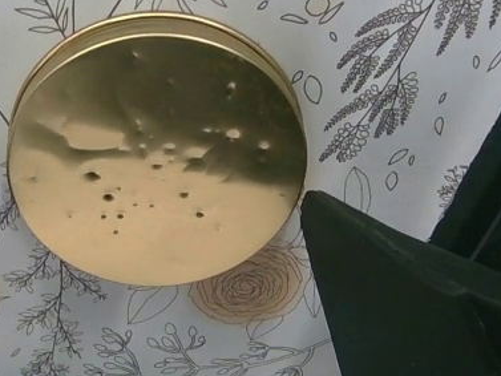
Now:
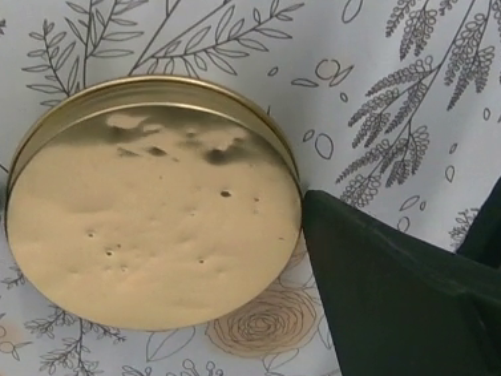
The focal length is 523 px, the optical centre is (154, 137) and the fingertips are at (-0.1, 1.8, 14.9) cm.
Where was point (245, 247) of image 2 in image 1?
[245, 202]
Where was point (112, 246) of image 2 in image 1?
[111, 189]
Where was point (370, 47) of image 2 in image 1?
out of view
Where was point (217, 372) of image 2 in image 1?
[199, 339]
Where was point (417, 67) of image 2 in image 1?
[407, 7]
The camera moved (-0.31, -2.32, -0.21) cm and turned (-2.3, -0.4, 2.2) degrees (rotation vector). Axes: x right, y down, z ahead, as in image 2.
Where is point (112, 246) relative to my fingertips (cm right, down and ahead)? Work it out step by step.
In image 1: (111, 189)
Lens distortion: small
With the camera's turn undone = (111, 189) rotated by (2.3, 0.4, -2.2) degrees = (116, 169)
Disparity in y = 169 - 246 = -77 px
Pixels from centre = 169 - 137 = 32 px
Depth = (focal length * move down - pixels from centre * move ahead) / disparity = (523 * (-2.32) - 32 * (-0.21)) / (-77) = (-1213.36 - (-6.72)) / (-77) = -1206.64 / (-77) = 15.7 cm
Right of the camera = (x - centre x) * depth / focal length = (112 - 154) * 15.7 / 523 = -1.3 cm
Down from the camera = (y - centre y) * depth / focal length = (246 - 137) * 15.7 / 523 = 3.3 cm
Offset = (right, down, depth) - fingertips = (-1.3, 3.3, 15.7) - (-0.1, 1.8, 14.9) = (-1.2, 1.5, 0.8) cm
Between the fingers? maybe
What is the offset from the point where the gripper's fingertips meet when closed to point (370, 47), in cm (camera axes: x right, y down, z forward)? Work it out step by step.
In image 1: out of view, so can't triangulate
Estimated depth ~ 13.0 cm
Right of the camera = (x - centre x) * depth / focal length = (370 - 154) * 13.0 / 523 = 5.4 cm
Down from the camera = (y - centre y) * depth / focal length = (47 - 137) * 13.0 / 523 = -2.2 cm
Offset = (right, down, depth) - fingertips = (5.4, -2.2, 13.0) - (-0.1, 1.8, 14.9) = (5.5, -4.0, -1.9) cm
Between the fingers? no
